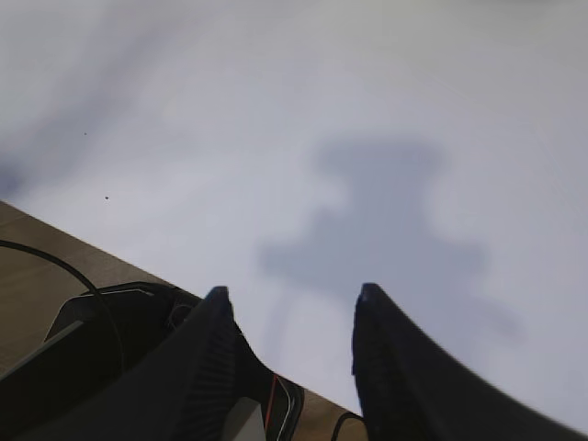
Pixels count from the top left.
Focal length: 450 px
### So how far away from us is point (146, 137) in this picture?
0.387 meters

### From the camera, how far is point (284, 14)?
0.405 meters

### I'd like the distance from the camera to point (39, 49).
0.413 meters

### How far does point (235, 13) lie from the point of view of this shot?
0.409 meters

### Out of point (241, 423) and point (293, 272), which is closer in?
Point (293, 272)

